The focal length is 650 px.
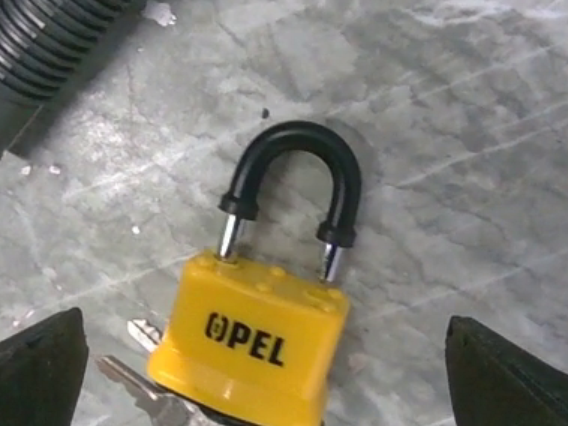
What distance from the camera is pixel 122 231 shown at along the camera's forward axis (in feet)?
0.626

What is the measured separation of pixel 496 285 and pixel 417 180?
1.46 inches

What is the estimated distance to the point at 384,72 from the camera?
6.62 inches

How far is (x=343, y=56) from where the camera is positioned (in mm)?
169

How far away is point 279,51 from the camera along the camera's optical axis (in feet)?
0.560

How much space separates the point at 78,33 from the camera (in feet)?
0.523

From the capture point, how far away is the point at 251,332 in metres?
0.163

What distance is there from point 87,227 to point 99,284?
0.059 ft

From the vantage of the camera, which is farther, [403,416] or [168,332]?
[403,416]

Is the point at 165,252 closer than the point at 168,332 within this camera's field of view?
No

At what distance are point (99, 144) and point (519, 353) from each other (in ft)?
0.411

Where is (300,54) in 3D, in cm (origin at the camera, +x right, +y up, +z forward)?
(0.4, 4.1, 17.0)

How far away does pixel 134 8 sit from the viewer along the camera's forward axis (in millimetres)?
173

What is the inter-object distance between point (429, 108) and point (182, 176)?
0.070 m

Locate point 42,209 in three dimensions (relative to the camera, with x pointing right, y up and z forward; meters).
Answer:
(-0.071, 0.001, 0.193)

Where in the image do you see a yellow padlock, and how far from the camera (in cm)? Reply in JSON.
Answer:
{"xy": [255, 344], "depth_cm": 16.3}

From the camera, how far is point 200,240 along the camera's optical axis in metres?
0.188
